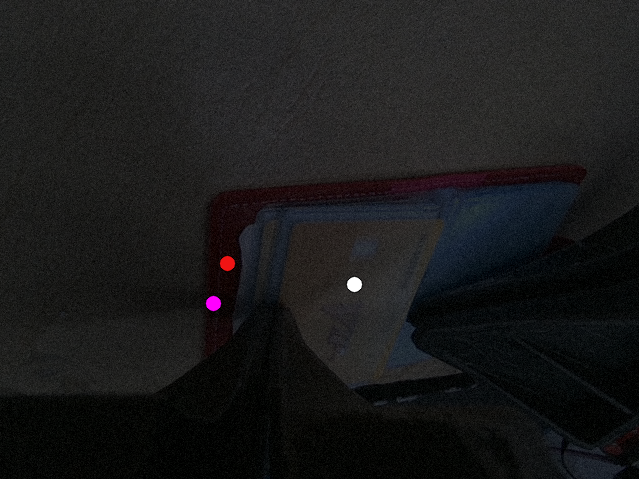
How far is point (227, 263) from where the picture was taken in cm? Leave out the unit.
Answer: 13
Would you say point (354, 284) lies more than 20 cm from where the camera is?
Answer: no
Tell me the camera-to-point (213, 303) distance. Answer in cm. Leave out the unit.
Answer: 14
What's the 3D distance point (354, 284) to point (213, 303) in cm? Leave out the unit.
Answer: 5
